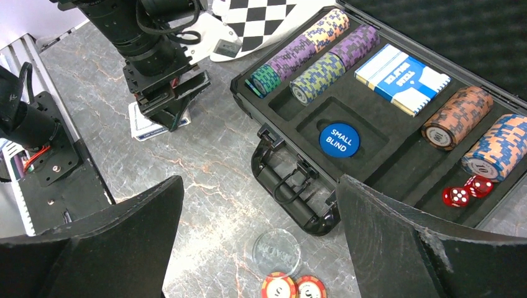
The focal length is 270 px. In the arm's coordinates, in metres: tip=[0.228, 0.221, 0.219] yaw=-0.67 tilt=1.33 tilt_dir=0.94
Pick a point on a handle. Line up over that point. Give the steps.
Handle: at (317, 226)
Where the gripper would land: (287, 232)
Error right in the image: about 0.036 m
Error up in the image: about 0.003 m
Image right, in the arm's axes = (cos(yaw), sin(yaw)) = (cos(-0.67), sin(-0.67)) = (0.784, -0.621)
Image up, in the arm's axes = (-sin(yaw), cos(yaw)) = (0.621, 0.784)
Move = error right * image right + error up * image up = 0.036 * (0.784, -0.621) + 0.003 * (0.621, 0.784) = (0.030, -0.020) m
Goal = tip + move = (0.228, 0.221) + (0.030, -0.020) = (0.258, 0.201) m
Length of the move = sqrt(0.030^2 + (-0.020)^2) = 0.036 m
Lined up before moving (within 0.02 m)? 0.036 >= 0.02, so no
